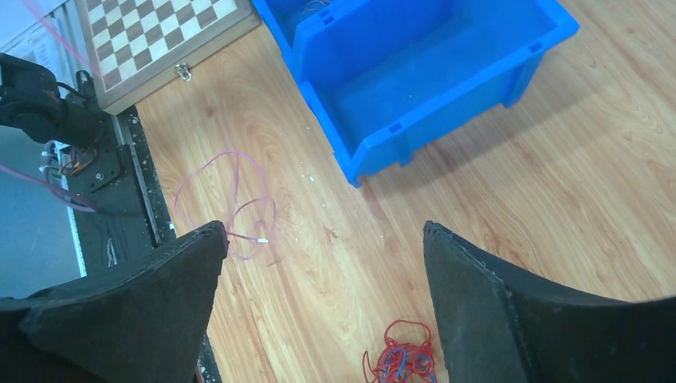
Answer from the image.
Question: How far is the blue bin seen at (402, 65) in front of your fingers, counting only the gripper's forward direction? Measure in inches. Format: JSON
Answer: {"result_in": 12.5}

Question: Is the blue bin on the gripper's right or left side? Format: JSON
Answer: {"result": "right"}

